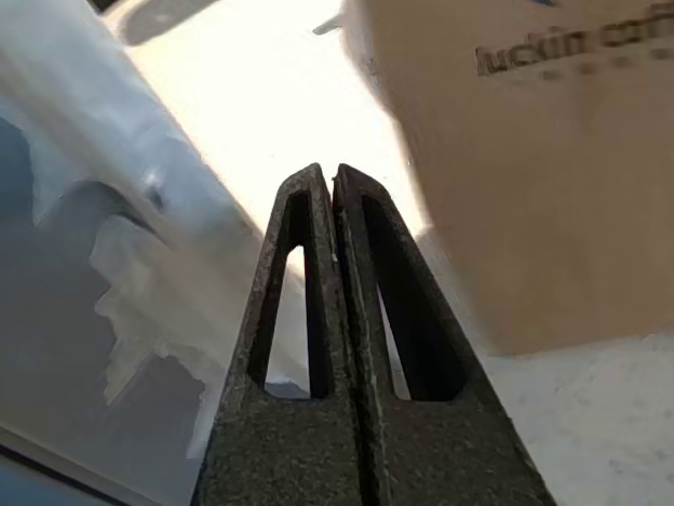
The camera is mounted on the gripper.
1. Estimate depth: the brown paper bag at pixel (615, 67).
206 millimetres
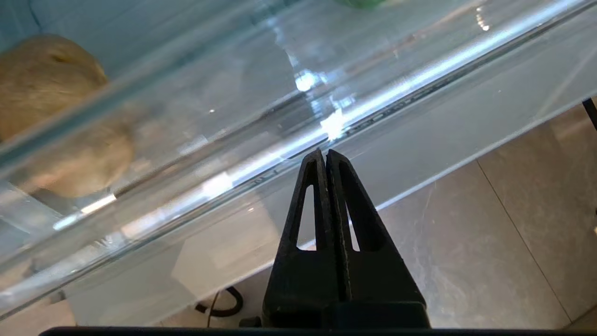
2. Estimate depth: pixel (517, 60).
239 millimetres
